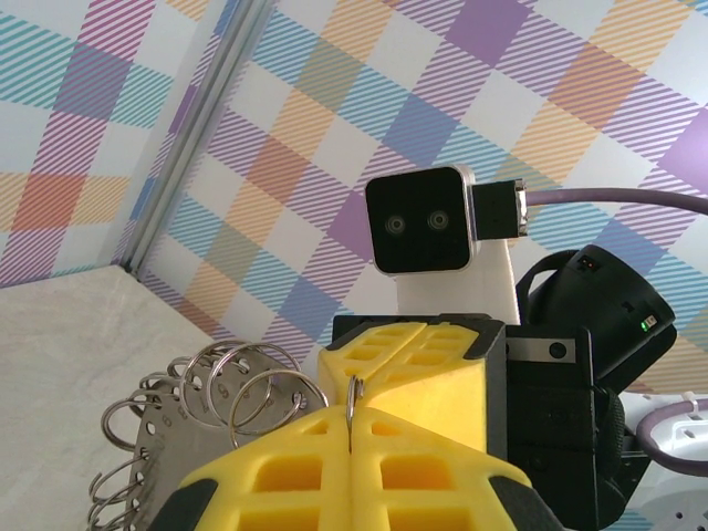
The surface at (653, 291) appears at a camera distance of 20.4 centimetres.
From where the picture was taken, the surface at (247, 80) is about 73.6 centimetres away.
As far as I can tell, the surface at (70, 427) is 47.2 centimetres from the camera.
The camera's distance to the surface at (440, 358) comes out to 11.8 centimetres.
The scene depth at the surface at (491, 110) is 64.4 centimetres.
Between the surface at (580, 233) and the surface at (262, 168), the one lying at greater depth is the surface at (262, 168).
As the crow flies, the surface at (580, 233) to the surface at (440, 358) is 61.7 centimetres.
